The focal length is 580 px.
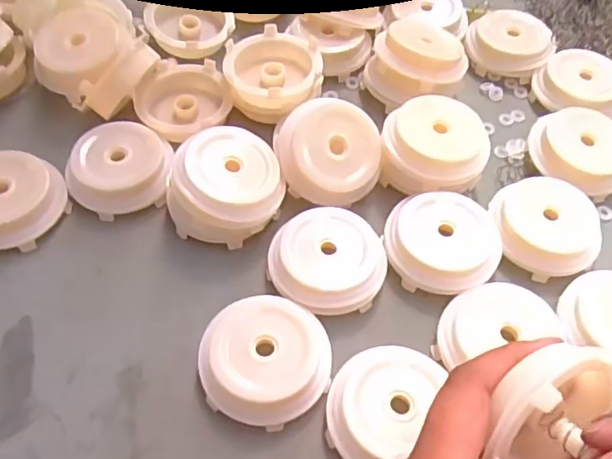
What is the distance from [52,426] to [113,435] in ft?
0.09

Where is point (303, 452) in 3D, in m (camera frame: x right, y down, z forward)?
(-0.001, 0.095, 0.249)

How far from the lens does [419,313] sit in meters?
0.29

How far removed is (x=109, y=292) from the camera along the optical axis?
0.956 feet

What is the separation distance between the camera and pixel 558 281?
29.8 cm

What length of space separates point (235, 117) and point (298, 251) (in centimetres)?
11.6

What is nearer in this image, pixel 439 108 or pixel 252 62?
pixel 439 108

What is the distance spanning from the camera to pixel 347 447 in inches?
9.38

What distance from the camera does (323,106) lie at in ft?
1.02

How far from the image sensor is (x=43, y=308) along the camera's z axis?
0.28m

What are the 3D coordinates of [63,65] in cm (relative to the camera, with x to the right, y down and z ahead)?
(-13.8, -9.4, 33.1)

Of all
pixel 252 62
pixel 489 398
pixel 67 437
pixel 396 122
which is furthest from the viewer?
pixel 252 62

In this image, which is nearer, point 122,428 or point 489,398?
point 489,398

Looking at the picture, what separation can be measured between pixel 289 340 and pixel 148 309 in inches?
3.02

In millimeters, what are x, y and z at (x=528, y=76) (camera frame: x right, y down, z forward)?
(147, -101, 383)

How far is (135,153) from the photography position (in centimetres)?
31.6

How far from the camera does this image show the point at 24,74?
359 mm

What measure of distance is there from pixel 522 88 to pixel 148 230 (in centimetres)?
25.5

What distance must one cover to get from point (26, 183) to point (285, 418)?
0.18 m

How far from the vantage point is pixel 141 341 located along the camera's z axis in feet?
0.91

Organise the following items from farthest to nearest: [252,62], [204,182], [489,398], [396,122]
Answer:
[252,62] > [396,122] > [204,182] > [489,398]

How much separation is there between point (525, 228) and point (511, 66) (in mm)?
140

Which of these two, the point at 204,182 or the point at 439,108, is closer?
the point at 204,182
